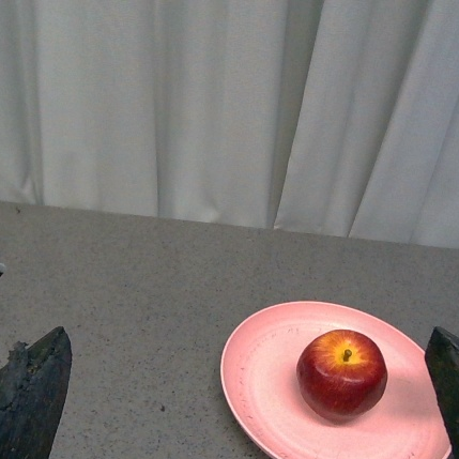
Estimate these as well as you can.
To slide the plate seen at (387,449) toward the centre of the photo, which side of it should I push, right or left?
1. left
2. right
2
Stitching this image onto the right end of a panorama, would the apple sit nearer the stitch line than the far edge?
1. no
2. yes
1
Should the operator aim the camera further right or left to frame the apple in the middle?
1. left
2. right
2
